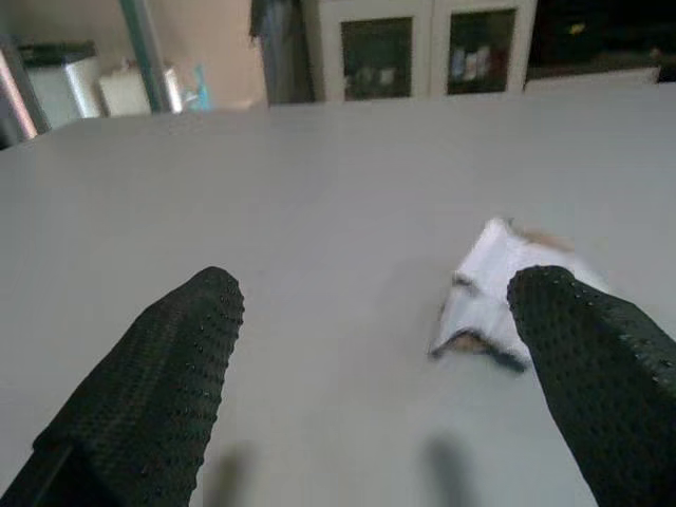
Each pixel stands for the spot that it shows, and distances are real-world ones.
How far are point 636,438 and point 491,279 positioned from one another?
0.482 feet

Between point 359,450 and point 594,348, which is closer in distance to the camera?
point 594,348

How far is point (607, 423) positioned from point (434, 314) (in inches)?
5.97

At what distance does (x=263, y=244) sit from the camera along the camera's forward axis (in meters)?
0.294

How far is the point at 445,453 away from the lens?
0.503ft

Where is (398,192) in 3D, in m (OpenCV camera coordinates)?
(0.046, -0.049, 0.357)

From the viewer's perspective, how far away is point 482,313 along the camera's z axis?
19.6 centimetres

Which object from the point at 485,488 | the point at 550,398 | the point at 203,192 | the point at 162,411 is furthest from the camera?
the point at 203,192

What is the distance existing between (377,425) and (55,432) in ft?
0.419

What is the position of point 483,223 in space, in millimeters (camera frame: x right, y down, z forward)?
(98, -20, 300)

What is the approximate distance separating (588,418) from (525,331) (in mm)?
24

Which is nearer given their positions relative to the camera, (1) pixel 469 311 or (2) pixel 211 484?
(2) pixel 211 484

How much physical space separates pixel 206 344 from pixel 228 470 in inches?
3.62

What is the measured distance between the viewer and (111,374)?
0.210ft

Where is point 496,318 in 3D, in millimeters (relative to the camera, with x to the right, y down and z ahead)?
(69, 30, 193)

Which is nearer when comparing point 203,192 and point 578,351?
point 578,351

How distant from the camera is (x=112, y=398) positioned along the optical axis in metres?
0.060

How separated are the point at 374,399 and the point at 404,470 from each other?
1.27 inches

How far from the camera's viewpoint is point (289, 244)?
0.292 meters

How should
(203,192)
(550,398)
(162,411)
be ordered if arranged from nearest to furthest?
(162,411) < (550,398) < (203,192)

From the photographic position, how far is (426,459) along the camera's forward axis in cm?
15.2

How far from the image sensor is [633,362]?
6.3 centimetres

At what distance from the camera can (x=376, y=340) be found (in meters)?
0.206
